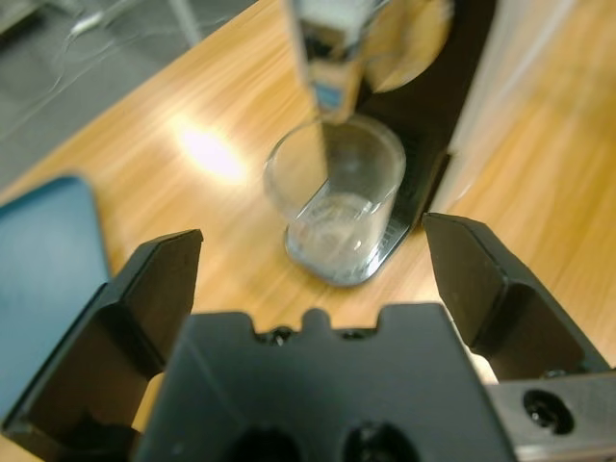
* **lens-to-spot at (x=199, y=306) distance:** 24 cm
* **the drip tray at (x=402, y=235) / the spot at (x=20, y=142) distance:** 236 cm
* **estimated depth of the drip tray at (x=402, y=235):** 22 cm
